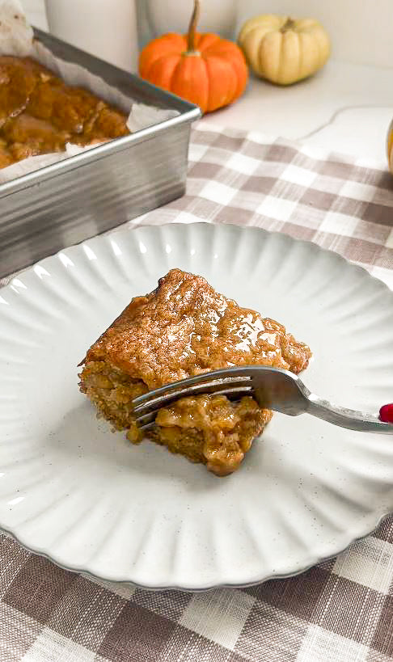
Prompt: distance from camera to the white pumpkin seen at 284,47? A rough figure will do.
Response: The depth is 0.83 metres.

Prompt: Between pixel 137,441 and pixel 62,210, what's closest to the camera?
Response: Pixel 137,441 is closer to the camera.

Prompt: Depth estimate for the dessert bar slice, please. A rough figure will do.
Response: Looks like 0.49 metres.

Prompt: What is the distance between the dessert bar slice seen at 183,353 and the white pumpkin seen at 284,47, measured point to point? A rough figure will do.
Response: Straight line: 0.41 metres.

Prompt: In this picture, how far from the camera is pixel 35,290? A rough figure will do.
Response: Pixel 35,290 sits about 0.57 metres away.

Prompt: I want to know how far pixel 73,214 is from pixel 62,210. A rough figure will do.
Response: Roughly 0.01 metres in a straight line.

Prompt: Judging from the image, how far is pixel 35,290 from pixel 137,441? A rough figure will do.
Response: Looks like 0.12 metres.

